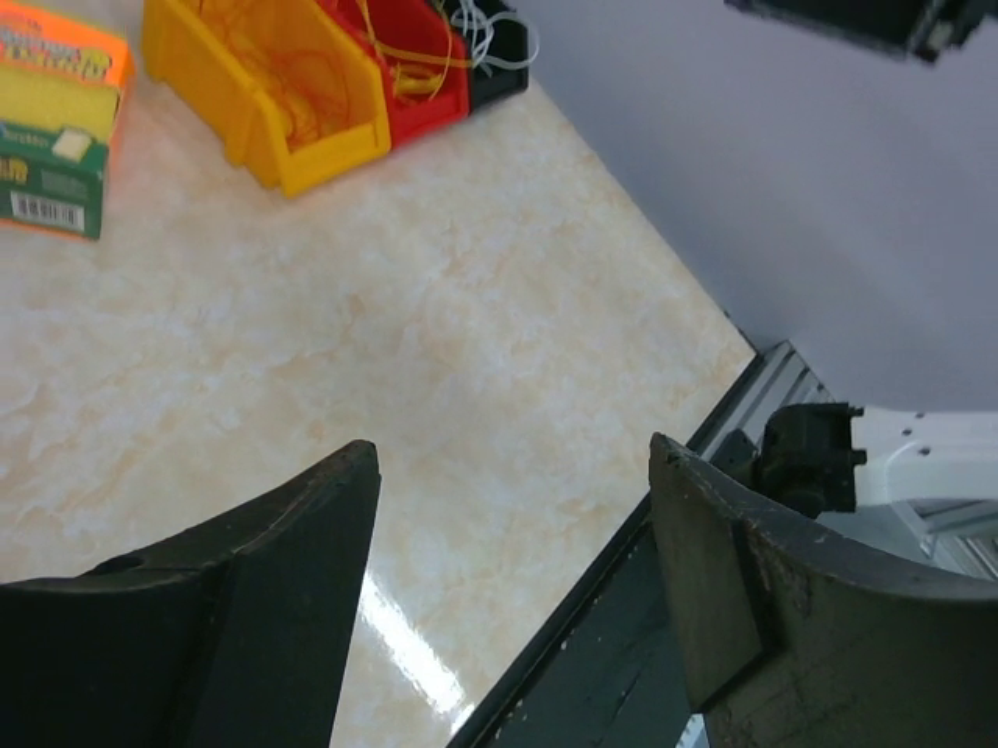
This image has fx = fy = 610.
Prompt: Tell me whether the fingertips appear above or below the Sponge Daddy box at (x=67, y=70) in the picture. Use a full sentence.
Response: The fingertips appear below the Sponge Daddy box at (x=67, y=70) in the picture.

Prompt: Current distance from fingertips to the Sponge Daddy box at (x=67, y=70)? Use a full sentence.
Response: The gap between the jaw tips and the Sponge Daddy box at (x=67, y=70) is about 39.6 cm.

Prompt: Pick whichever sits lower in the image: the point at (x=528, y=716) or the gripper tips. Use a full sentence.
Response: In the image, the point at (x=528, y=716) appears lower than the gripper tips.

